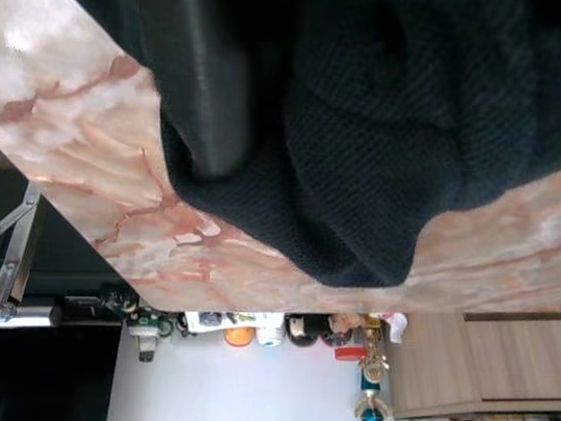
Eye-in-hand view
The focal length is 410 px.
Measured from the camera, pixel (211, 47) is 77 mm away.
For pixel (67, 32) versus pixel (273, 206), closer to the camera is pixel (273, 206).
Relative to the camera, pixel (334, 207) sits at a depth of 70 mm.
